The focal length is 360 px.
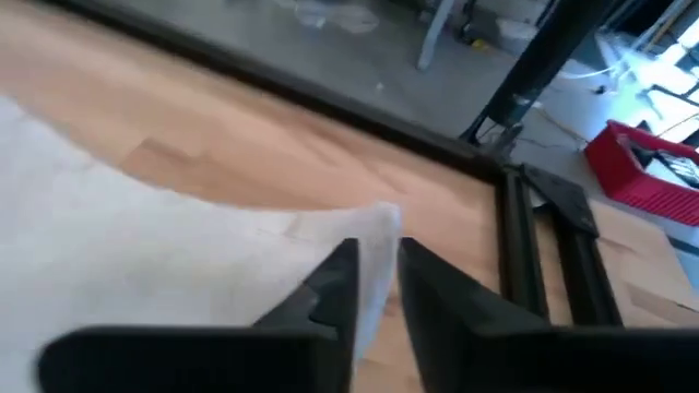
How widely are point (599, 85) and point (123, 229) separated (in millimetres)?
3433

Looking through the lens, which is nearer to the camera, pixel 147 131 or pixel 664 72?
pixel 147 131

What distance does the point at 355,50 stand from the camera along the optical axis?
6.445 ft

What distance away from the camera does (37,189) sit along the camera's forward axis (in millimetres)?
199

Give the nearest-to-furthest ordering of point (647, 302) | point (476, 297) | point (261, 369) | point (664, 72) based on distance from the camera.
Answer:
1. point (261, 369)
2. point (476, 297)
3. point (647, 302)
4. point (664, 72)

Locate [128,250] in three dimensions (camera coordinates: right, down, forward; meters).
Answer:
(-0.115, 0.028, 0.184)

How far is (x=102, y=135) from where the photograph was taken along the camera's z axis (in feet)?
0.781

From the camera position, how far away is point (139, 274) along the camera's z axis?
0.581ft

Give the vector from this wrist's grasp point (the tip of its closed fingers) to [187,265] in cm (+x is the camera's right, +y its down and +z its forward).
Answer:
(-9.5, 1.8, 7.7)

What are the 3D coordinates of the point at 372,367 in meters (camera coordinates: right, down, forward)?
(0.014, 0.092, 0.189)

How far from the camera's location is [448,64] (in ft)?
7.199

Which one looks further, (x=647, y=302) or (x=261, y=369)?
(x=647, y=302)

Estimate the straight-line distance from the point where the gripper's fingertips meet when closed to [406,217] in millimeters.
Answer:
161

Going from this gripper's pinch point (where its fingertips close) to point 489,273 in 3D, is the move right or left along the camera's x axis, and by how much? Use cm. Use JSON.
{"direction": "right", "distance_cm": 9.2}

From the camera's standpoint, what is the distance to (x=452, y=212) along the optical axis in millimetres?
285

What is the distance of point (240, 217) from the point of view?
0.727ft

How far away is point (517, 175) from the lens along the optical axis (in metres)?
0.311

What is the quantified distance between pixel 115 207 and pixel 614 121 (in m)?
2.304

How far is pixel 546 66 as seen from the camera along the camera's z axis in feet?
3.922

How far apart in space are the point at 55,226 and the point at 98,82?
13.7 centimetres

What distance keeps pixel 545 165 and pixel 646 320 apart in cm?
171.3

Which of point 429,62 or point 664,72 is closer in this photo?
point 429,62

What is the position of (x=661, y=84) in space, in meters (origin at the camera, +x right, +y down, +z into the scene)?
(2.709, -0.965, 3.030)

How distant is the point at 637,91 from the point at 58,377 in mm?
3904

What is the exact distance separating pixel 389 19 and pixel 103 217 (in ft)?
8.335

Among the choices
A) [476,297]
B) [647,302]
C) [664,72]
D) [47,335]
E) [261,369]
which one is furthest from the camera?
[664,72]

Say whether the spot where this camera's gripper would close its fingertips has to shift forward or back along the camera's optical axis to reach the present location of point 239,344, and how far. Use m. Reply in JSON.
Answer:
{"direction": "back", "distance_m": 0.075}
